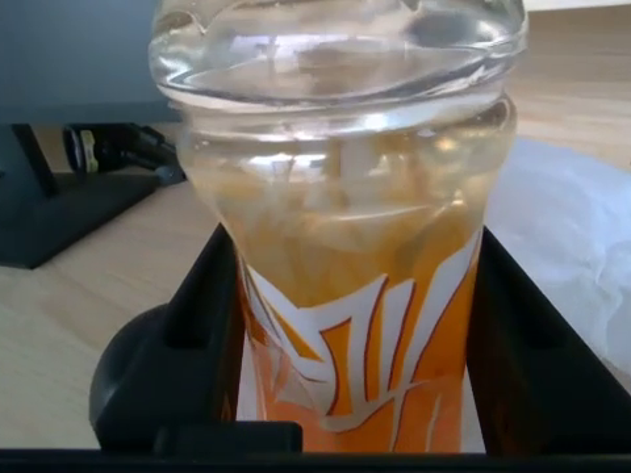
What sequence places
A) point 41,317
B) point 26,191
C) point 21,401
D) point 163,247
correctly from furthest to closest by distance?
point 26,191 → point 163,247 → point 41,317 → point 21,401

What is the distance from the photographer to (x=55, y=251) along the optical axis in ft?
1.223

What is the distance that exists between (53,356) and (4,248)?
0.178 metres

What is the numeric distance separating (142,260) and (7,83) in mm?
199

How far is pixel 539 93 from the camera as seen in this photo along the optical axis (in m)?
0.346

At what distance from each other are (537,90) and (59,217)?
449mm

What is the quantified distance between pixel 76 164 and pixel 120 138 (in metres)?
0.064

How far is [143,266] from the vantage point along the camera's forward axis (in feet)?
1.135

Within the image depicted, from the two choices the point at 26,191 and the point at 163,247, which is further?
the point at 26,191

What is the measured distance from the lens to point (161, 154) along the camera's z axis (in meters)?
0.518

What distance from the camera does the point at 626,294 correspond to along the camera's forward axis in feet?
0.628

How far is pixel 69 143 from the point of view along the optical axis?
540 millimetres

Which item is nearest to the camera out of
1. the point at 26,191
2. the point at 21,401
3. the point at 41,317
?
the point at 21,401

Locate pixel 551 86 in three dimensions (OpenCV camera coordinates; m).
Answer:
(0.188, -0.120, 0.339)

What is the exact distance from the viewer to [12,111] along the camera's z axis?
0.380 meters

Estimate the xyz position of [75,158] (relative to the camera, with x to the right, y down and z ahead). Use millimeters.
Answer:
(-302, -99, 542)

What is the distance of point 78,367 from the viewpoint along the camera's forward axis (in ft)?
0.826

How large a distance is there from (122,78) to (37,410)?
9.26 inches

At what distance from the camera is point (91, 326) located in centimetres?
28.5

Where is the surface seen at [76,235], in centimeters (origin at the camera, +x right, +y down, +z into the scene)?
(-21.7, 0.0, 39.2)

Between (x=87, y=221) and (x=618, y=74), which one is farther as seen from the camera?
(x=87, y=221)

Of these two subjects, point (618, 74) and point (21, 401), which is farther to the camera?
point (618, 74)

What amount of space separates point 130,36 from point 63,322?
0.209 metres
